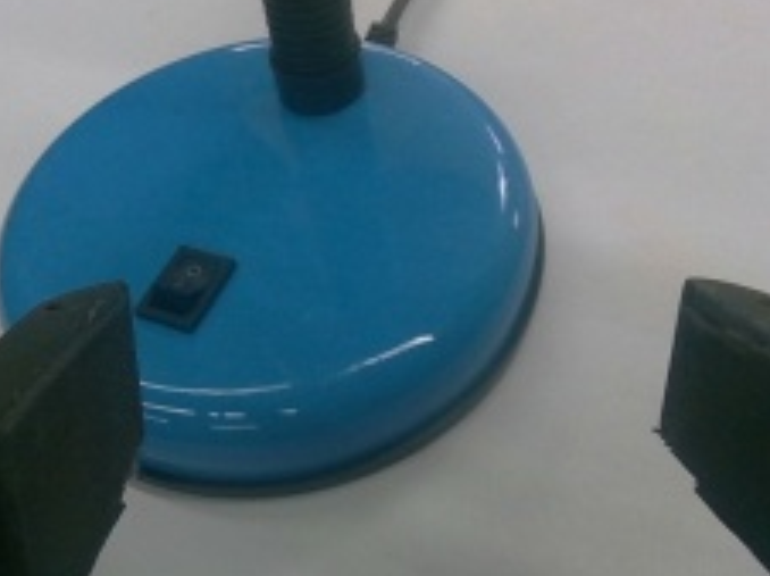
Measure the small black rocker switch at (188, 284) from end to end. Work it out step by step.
True span: about 1.9 cm
Edge pixels: (164, 322), (209, 254)
Span in pixels = sqrt((209 - 164)^2 + (322 - 254)^2) = 82 px
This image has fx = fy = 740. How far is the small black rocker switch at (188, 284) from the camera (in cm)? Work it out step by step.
Depth = focal length * true span / span in pixels = 740 * 1.9 / 82 = 17.1 cm
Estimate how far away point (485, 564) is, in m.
0.150
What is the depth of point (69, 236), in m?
0.181
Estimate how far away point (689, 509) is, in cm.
15.3
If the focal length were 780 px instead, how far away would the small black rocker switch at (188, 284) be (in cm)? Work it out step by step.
Depth = focal length * true span / span in pixels = 780 * 1.9 / 82 = 18.1 cm
